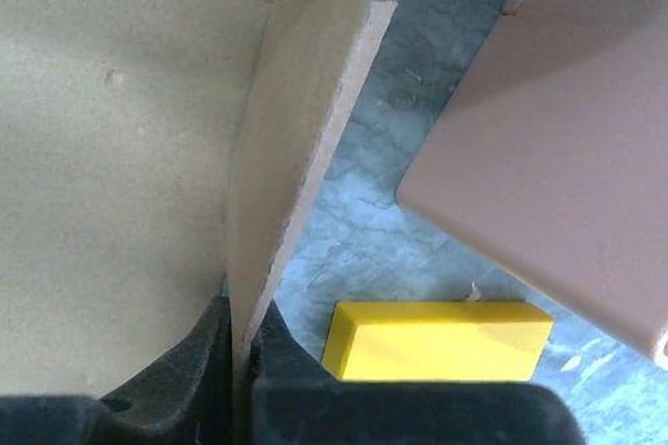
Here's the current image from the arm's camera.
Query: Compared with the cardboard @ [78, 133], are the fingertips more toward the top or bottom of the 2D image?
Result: bottom
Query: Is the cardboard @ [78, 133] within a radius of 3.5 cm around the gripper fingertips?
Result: nope
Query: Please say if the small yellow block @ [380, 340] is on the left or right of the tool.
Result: right
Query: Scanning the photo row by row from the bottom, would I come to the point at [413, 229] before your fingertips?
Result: nope
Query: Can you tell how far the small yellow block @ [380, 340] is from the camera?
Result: roughly 17.0 cm
